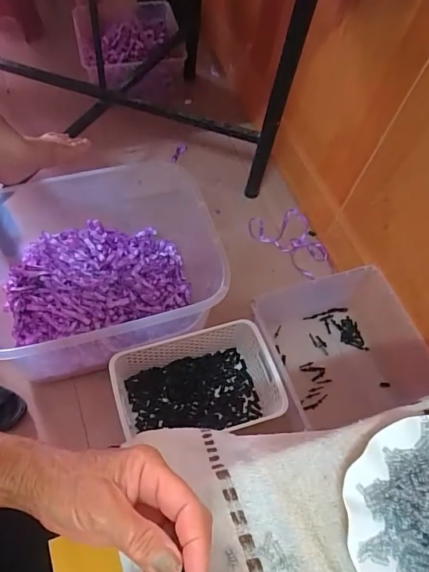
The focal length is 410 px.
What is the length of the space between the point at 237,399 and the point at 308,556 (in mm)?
555

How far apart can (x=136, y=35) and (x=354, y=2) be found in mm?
612

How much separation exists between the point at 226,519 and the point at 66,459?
148 mm

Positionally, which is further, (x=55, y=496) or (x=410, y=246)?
(x=410, y=246)

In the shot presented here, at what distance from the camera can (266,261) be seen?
1052 millimetres

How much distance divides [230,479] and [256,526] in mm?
40

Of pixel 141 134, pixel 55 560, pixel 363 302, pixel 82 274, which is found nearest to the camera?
pixel 55 560

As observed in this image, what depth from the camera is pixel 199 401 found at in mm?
856

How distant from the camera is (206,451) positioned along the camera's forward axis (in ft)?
1.339

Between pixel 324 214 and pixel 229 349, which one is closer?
pixel 229 349

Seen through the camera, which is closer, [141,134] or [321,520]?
[321,520]

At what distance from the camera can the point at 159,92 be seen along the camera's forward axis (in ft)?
3.990

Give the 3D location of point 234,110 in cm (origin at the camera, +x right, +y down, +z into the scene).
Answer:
(5.4, -54.1, 134.9)

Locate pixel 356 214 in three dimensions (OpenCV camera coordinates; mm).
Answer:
(305, -150, 946)

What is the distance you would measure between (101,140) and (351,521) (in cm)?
106.0

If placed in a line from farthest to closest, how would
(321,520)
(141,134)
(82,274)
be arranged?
(141,134)
(82,274)
(321,520)

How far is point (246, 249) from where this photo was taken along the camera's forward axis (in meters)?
1.081

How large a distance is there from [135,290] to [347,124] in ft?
2.109

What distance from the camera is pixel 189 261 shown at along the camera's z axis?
1.022 metres

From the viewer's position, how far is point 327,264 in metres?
1.041

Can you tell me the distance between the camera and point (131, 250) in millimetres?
923

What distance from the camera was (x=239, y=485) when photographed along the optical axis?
33.6cm

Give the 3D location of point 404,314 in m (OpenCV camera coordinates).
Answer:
(0.399, 0.067, 0.911)
